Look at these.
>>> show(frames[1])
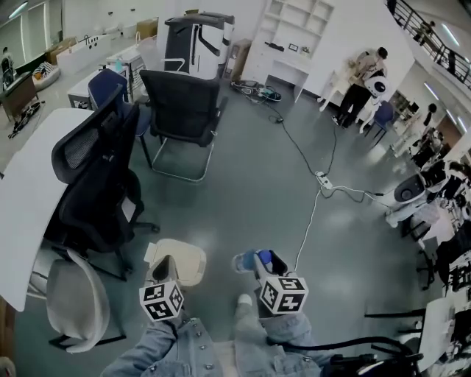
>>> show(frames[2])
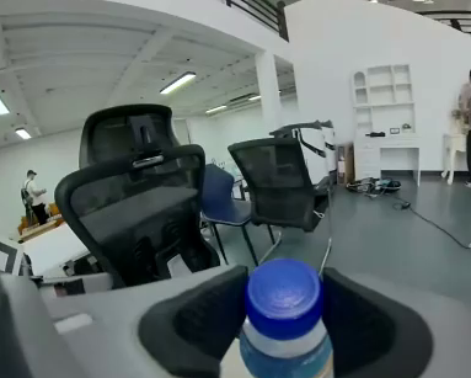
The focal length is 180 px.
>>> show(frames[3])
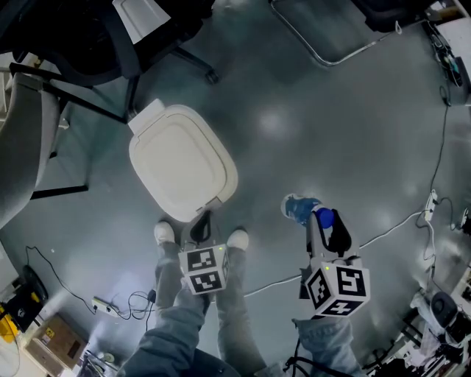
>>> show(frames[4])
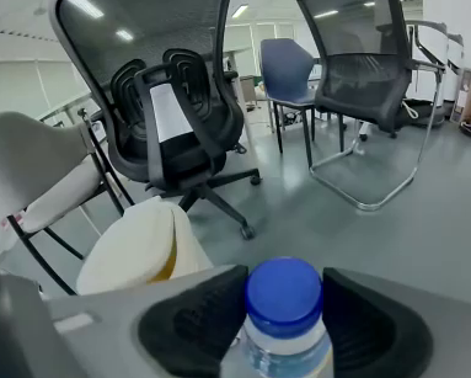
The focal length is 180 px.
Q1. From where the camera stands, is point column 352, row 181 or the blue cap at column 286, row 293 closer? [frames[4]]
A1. blue cap at column 286, row 293

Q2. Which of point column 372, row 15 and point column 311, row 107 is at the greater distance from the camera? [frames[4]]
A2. point column 311, row 107

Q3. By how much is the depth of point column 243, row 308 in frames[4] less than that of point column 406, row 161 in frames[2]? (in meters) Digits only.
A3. 2.00

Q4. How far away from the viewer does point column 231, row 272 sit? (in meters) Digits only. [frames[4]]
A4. 0.10

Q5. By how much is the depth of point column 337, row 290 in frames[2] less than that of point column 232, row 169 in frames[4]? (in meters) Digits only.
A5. 1.05

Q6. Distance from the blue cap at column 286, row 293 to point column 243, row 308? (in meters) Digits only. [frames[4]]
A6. 0.03

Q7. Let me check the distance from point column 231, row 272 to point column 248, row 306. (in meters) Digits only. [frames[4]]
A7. 0.02

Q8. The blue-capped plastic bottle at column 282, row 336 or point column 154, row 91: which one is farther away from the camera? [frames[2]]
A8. point column 154, row 91

